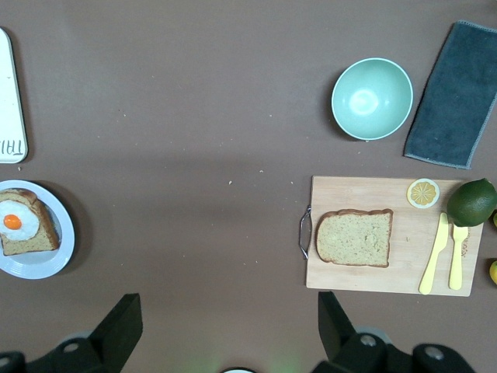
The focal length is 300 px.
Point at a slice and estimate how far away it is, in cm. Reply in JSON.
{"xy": [352, 237], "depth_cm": 59.7}
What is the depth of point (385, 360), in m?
0.10
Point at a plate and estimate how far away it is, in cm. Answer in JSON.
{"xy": [32, 266], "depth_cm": 65.6}
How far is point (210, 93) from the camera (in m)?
0.57
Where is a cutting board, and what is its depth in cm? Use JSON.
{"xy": [334, 193], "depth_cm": 58.1}
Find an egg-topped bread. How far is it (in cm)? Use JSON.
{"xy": [26, 225], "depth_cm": 61.7}
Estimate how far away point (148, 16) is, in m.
0.55
